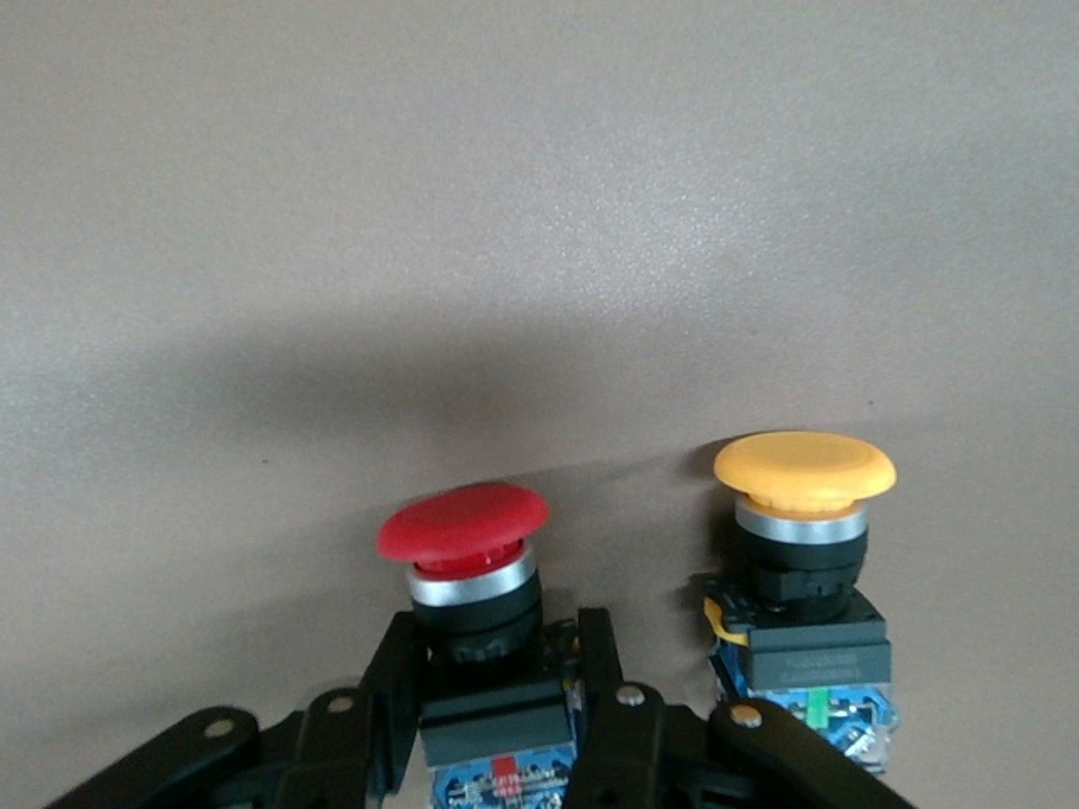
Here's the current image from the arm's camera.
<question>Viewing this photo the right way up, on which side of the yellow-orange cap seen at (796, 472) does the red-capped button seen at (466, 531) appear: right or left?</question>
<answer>left</answer>
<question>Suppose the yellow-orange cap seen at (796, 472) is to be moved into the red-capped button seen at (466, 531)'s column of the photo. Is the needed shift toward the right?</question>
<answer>no</answer>
